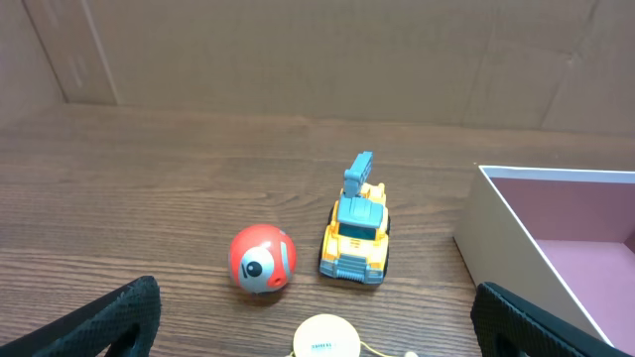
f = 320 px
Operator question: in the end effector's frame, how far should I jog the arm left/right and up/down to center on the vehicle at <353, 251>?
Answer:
Move the gripper 3.0 cm to the right and 10.4 cm down.
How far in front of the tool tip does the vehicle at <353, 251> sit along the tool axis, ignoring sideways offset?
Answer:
14.9 cm ahead.
